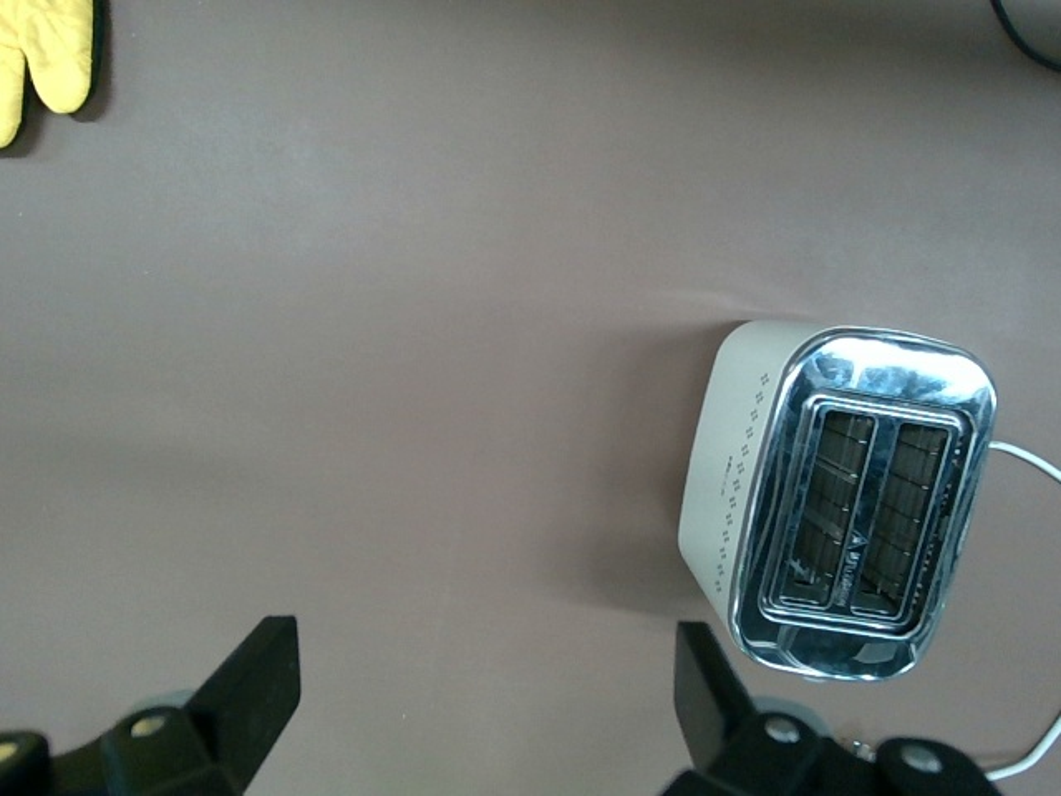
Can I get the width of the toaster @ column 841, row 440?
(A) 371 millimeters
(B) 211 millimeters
B

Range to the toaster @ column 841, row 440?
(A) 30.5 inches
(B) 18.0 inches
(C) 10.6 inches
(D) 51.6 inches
B

